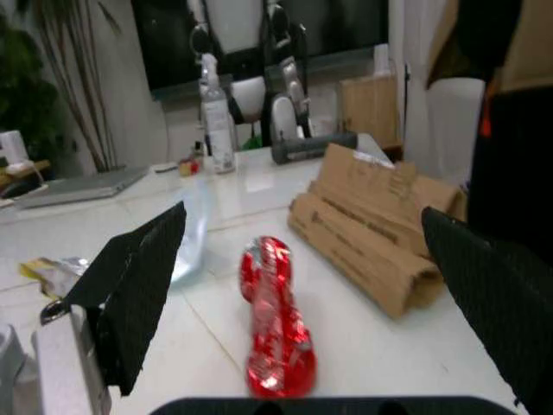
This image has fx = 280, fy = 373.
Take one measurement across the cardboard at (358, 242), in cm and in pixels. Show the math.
Physical size ≈ 19.9 cm
Edge pixels: (303, 193), (427, 303)
Apparent size = √((427 − 303)² + (303 − 193)²) = 166 px
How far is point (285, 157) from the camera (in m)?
0.69
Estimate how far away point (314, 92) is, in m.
2.31
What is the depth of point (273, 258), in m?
0.26
